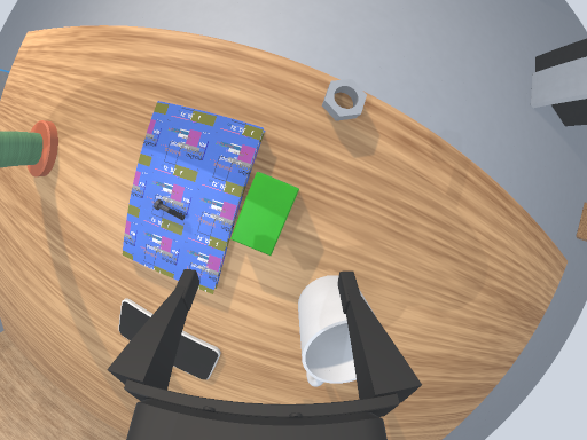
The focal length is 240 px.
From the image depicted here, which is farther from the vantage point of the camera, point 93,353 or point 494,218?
point 93,353

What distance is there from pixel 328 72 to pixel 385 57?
32.7 cm

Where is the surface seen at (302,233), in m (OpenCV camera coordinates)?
(0.009, 0.014, 0.255)

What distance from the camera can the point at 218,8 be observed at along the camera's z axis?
880 millimetres

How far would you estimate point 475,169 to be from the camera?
9.67 inches

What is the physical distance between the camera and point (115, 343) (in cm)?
28.2

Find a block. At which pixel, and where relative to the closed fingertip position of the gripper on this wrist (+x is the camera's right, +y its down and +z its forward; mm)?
[264,213], offset (-9, -44, 65)

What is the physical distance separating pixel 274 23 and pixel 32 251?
1.291 metres

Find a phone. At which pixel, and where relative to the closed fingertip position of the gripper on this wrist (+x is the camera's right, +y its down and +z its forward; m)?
(189, 348), offset (-0.123, 0.137, 0.120)

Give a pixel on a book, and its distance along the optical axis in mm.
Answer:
(193, 186), 229 mm

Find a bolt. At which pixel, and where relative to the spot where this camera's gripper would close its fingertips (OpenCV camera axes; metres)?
(167, 210), offset (-0.112, -0.048, 0.072)

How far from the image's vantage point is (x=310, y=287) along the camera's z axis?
0.257 m

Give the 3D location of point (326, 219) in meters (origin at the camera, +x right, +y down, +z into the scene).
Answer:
(0.035, -0.001, 0.253)

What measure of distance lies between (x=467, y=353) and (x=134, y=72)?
66.7 cm

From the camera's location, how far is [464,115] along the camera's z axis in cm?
100.5

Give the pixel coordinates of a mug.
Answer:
(330, 344)

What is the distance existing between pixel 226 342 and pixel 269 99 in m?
0.298

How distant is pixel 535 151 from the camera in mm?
1038

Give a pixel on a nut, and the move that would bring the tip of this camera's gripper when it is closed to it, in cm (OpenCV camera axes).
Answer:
[351, 92], offset (7.7, -17.0, 6.7)

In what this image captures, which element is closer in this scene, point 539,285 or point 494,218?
point 494,218

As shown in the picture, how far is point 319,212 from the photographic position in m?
0.252

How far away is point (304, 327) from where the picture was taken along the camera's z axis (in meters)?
0.203

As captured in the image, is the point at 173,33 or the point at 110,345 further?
the point at 110,345
